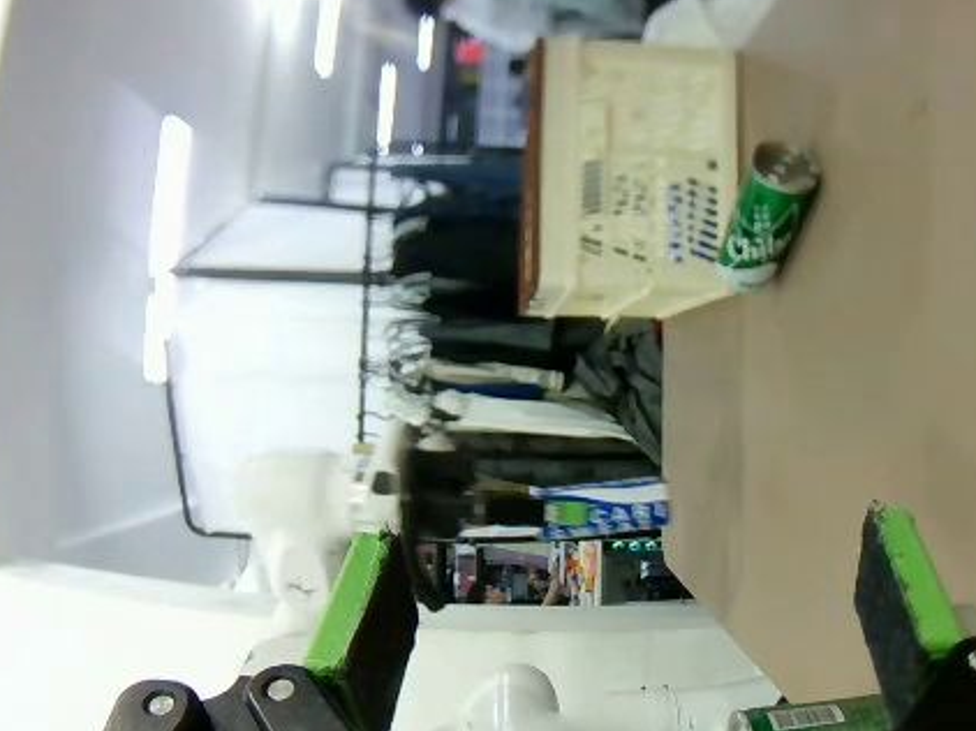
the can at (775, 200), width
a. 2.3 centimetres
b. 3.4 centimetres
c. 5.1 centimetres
c
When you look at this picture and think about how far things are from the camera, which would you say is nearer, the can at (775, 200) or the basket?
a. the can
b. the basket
a
